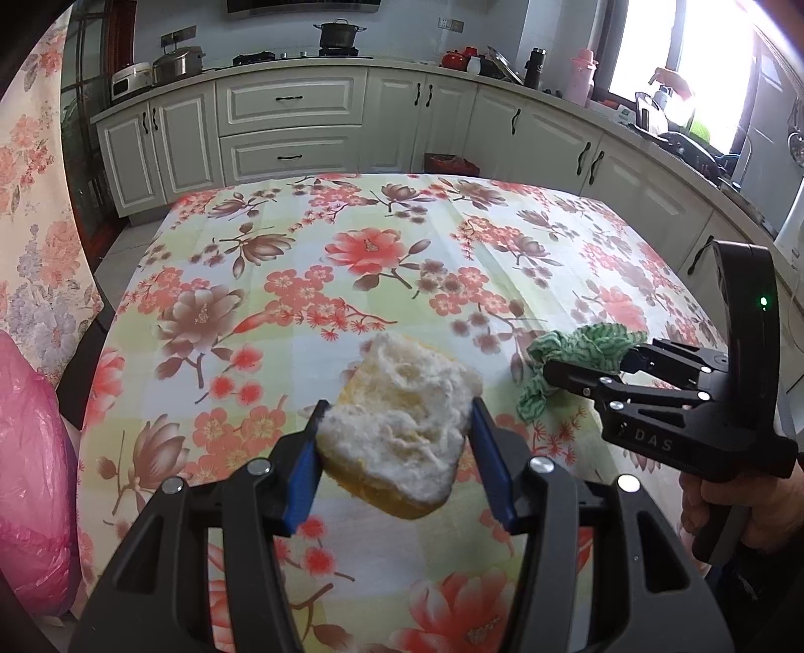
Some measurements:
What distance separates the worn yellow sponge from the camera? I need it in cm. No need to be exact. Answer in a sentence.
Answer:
The distance from the camera to the worn yellow sponge is 10 centimeters.
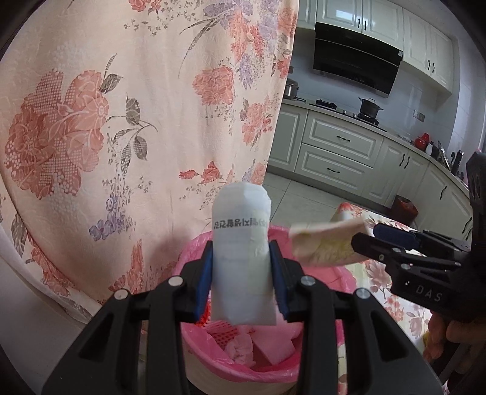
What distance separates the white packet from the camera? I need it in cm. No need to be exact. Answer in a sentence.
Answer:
The distance from the camera to the white packet is 10 centimeters.
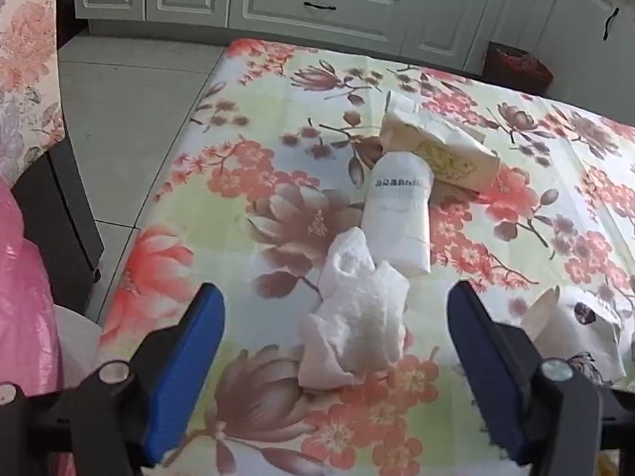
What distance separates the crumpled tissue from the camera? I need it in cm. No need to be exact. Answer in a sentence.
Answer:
The distance from the camera to the crumpled tissue is 17 centimeters.
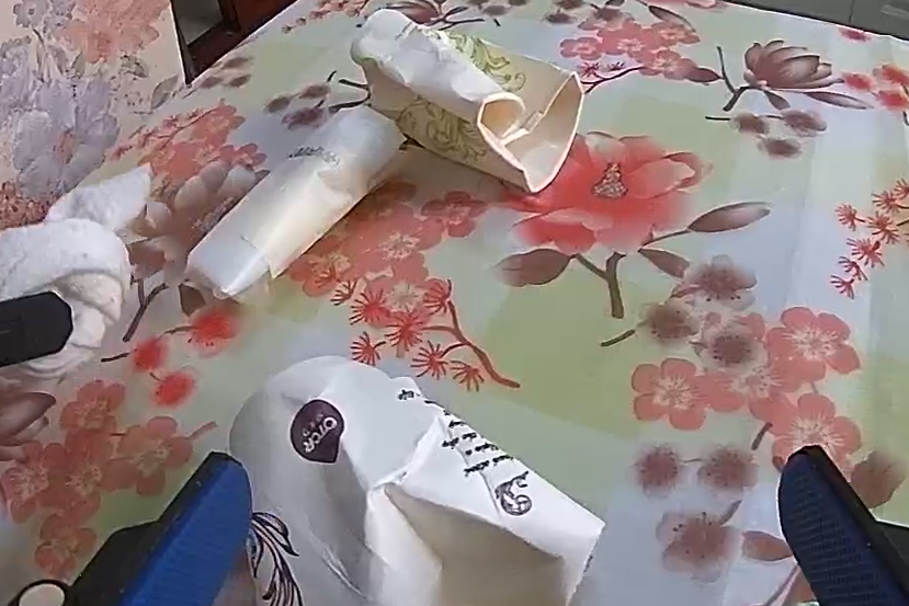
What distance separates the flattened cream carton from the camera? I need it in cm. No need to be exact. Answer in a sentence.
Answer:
The distance from the camera to the flattened cream carton is 22 centimeters.
